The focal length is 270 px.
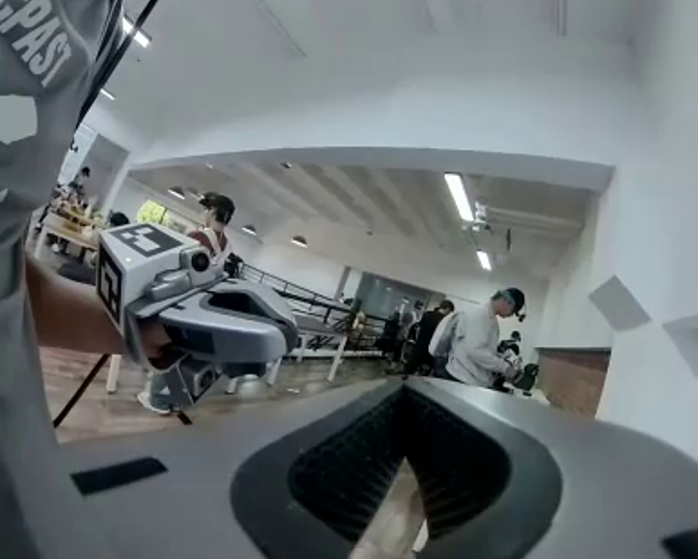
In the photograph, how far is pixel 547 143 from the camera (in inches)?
34.43

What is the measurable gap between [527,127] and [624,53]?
81.7 cm

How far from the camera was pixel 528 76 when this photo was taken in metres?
0.97

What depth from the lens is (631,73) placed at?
650 millimetres

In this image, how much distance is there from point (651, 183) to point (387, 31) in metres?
1.94

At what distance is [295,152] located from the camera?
5.724ft

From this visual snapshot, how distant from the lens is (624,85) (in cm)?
68.0

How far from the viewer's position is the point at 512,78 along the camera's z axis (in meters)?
1.02

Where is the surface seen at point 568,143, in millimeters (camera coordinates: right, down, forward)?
(902, -562, 820)

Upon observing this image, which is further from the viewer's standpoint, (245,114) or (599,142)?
(245,114)

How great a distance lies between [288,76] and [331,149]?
3.863 ft

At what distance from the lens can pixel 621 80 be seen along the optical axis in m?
0.69

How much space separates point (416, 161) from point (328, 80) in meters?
1.11

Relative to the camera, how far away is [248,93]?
2.33 m

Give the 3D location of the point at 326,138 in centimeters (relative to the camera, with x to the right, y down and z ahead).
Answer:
(-16.6, -87.7, 159.7)

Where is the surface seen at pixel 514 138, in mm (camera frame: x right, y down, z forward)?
(714, -623, 960)

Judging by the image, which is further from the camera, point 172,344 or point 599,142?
point 599,142

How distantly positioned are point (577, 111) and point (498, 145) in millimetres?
434

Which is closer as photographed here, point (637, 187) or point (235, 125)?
point (637, 187)

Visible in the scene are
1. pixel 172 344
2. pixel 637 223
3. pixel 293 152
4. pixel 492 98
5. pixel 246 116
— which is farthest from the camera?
pixel 246 116

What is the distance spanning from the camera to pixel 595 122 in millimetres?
762

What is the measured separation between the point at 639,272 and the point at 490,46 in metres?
1.48

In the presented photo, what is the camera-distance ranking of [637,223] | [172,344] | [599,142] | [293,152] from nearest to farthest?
1. [172,344]
2. [637,223]
3. [599,142]
4. [293,152]
